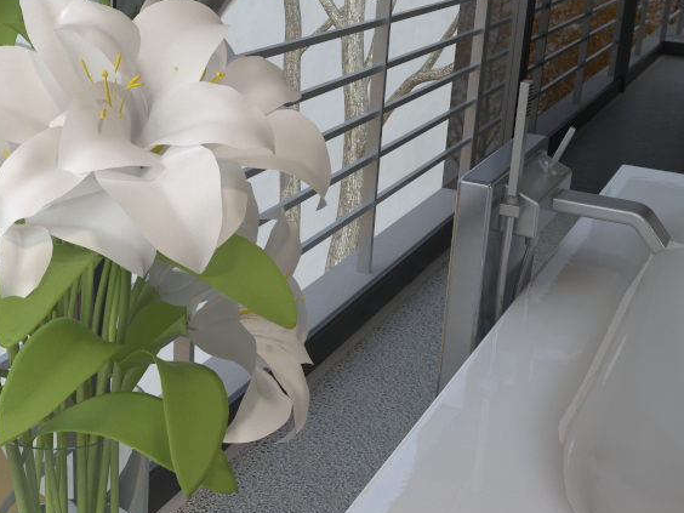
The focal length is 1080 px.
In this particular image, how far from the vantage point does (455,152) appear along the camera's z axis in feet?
19.9

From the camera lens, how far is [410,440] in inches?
54.0

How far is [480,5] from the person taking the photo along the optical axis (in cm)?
618

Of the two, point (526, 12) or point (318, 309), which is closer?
point (526, 12)

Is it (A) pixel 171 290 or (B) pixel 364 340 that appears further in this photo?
(B) pixel 364 340

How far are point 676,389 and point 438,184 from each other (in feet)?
7.94

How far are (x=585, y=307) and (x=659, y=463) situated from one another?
12.4 inches

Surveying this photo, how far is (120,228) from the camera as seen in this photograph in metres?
0.72

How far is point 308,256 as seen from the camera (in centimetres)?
330

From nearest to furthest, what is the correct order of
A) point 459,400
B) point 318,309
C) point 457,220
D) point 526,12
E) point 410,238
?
point 459,400, point 457,220, point 526,12, point 318,309, point 410,238

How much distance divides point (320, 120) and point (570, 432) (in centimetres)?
193

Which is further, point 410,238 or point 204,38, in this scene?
point 410,238

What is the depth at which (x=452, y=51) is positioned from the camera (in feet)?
14.3

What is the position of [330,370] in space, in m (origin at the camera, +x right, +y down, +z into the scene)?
(-0.03, 0.28, 2.68)

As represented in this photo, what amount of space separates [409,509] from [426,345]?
1.64m

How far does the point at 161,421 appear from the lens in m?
0.80

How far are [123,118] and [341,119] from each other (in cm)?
268

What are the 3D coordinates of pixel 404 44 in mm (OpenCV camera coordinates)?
(224, -761, 3837)

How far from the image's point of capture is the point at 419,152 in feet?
13.5

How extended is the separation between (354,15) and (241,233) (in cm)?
1076

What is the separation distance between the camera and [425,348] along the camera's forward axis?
284 cm

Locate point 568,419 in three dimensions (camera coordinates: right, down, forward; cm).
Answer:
(31, 23, 150)

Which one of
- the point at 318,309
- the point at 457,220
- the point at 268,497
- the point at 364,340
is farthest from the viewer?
the point at 318,309
